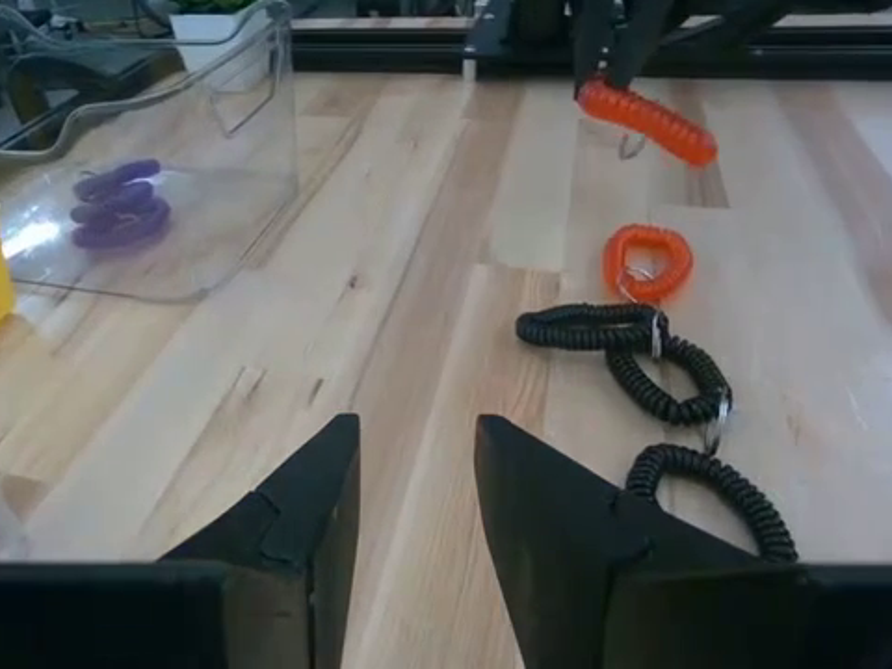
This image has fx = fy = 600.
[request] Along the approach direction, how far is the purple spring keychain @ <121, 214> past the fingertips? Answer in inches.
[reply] 10.2 in
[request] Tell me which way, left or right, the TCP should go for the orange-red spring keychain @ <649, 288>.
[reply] right
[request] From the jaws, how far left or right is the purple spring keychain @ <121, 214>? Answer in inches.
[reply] left by 6.1 in
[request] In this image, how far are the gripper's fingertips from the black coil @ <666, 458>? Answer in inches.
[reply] 5.7 in
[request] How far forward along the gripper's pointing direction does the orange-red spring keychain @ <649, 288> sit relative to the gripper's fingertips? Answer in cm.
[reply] 18.3 cm
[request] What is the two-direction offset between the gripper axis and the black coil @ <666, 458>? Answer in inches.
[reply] right by 3.8 in; down by 2.3 in
